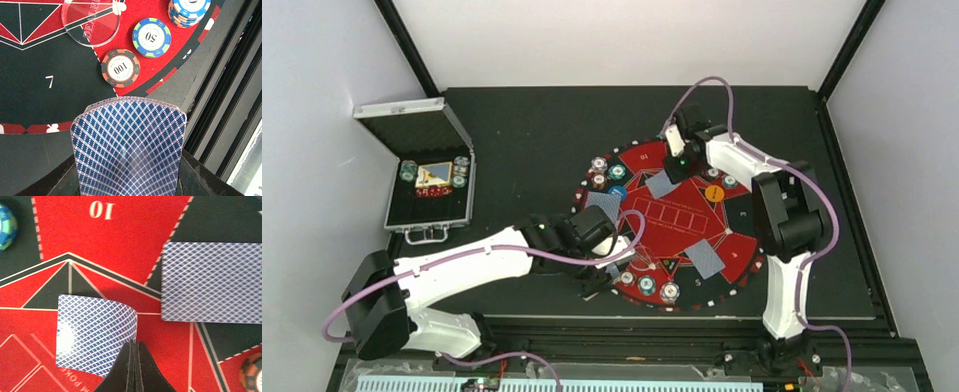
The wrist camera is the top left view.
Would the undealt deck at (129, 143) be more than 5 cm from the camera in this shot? yes
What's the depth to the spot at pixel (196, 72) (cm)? 19.1 cm
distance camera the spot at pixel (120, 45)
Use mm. 179 mm
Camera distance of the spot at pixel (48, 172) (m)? 0.189 m
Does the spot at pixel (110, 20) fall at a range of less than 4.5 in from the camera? no
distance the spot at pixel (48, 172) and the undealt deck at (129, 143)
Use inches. 6.3 in
